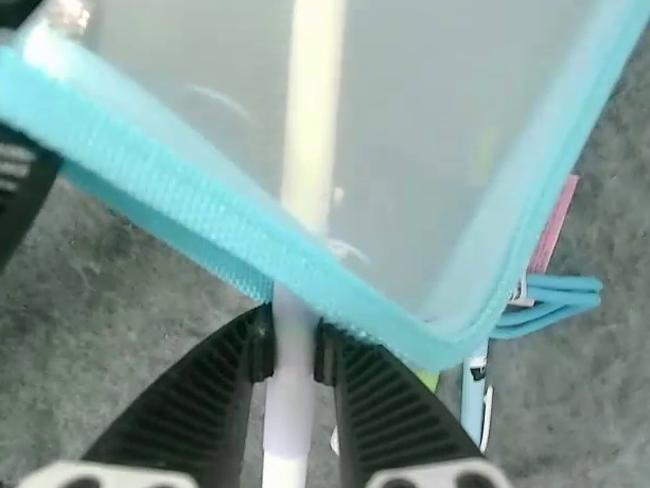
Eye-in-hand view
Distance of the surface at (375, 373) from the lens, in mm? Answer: 107
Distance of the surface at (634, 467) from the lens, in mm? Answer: 264
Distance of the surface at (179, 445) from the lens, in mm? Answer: 84
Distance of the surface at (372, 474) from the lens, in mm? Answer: 81
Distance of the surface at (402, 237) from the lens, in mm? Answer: 198
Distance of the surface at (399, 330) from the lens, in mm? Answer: 119
